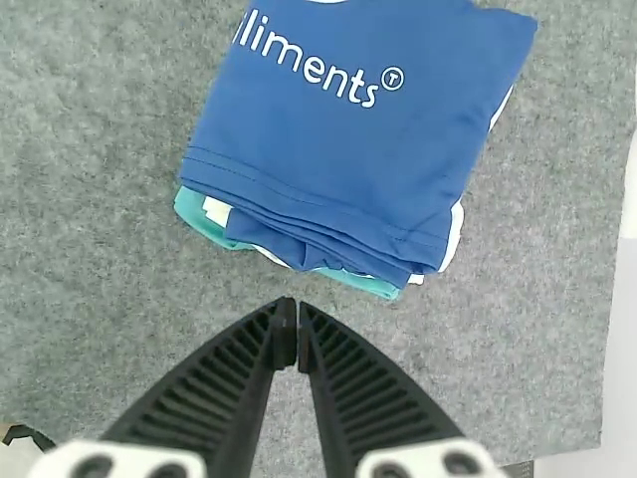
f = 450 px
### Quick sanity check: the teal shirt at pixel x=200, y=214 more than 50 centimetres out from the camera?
no

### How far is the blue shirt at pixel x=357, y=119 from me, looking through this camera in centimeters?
24.6

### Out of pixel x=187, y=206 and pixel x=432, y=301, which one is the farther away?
pixel x=432, y=301

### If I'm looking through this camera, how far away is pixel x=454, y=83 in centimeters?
25.0

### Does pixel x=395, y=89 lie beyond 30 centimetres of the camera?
no

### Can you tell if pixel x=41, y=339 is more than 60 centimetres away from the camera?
no

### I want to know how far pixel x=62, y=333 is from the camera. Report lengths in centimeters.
25.7

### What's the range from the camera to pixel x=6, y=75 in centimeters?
23.4

